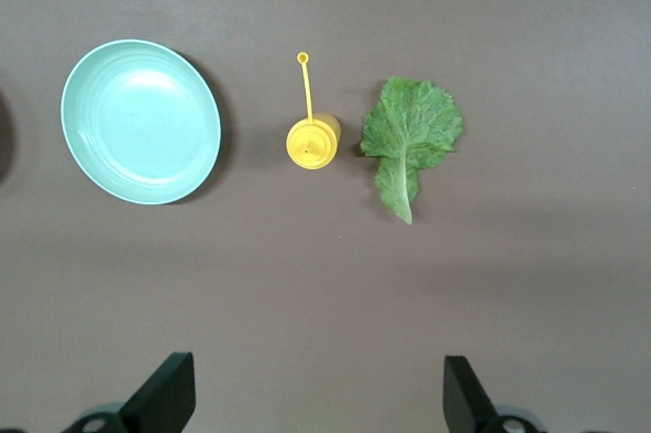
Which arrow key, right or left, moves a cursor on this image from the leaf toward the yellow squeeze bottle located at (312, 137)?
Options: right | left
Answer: left
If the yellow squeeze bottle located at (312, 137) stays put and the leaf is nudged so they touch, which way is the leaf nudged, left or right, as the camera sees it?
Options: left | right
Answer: left
